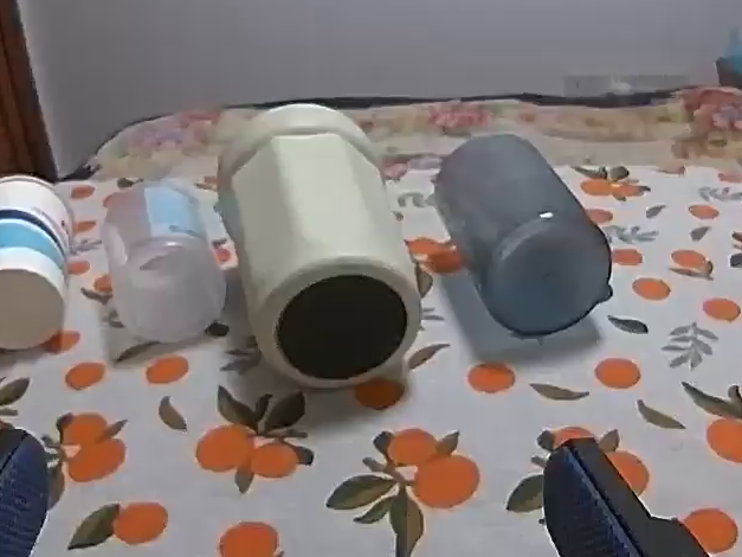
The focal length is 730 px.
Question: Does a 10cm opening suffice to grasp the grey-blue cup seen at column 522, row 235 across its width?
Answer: yes

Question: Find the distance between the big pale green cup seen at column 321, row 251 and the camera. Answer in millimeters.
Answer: 279

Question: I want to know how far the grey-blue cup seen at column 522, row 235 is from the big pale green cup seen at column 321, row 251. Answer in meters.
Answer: 0.089

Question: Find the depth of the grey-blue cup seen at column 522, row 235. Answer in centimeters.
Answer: 30.0

